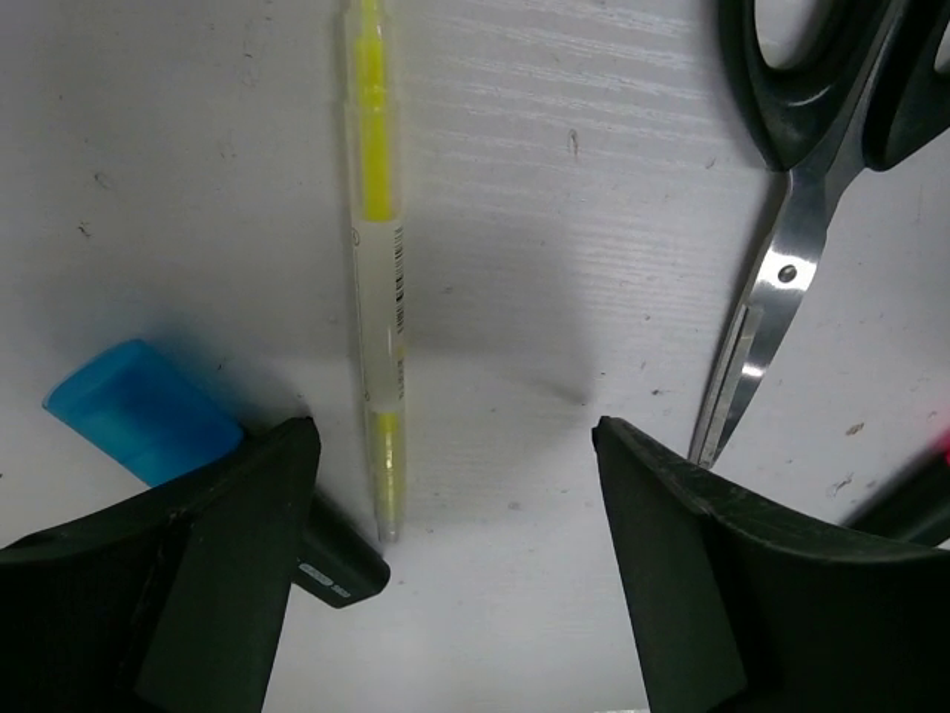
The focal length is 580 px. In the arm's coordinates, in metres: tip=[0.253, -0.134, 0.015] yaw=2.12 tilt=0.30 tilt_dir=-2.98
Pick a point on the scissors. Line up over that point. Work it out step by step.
Scissors: pixel (866, 100)
Going straight down, the gripper lands at: (454, 416)
Gap right in the image: about 0.080 m
Gap up in the image: about 0.078 m
Image right, in the arm's axes = (cos(yaw), sin(yaw)) = (cos(2.12), sin(2.12)) = (-0.522, 0.853)
Image up, in the arm's axes = (-sin(yaw), cos(yaw)) = (-0.853, -0.522)
Move = gap right * image right + gap up * image up = 0.080 * (-0.522, 0.853) + 0.078 * (-0.853, -0.522) = (-0.108, 0.028) m
Goal = tip + move = (0.253, -0.134) + (-0.108, 0.028) = (0.145, -0.106) m
Distance to move = sqrt((-0.108)^2 + 0.028^2) = 0.112 m
Lined up to begin with (within 0.02 m)? 0.112 >= 0.02, so no
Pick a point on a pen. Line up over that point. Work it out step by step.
Pen: pixel (374, 196)
Going straight down, the gripper lands at: (454, 416)
Gap right in the image: about -0.014 m
Gap up in the image: about 0.062 m
Image right, in the arm's axes = (cos(yaw), sin(yaw)) = (cos(2.12), sin(2.12)) = (-0.522, 0.853)
Image up, in the arm's axes = (-sin(yaw), cos(yaw)) = (-0.853, -0.522)
Move = gap right * image right + gap up * image up = -0.014 * (-0.522, 0.853) + 0.062 * (-0.853, -0.522) = (-0.046, -0.044) m
Goal = tip + move = (0.253, -0.134) + (-0.046, -0.044) = (0.207, -0.178) m
Distance to move = sqrt((-0.046)^2 + (-0.044)^2) = 0.064 m
Lined up to begin with (within 0.02 m)? 0.064 >= 0.02, so no
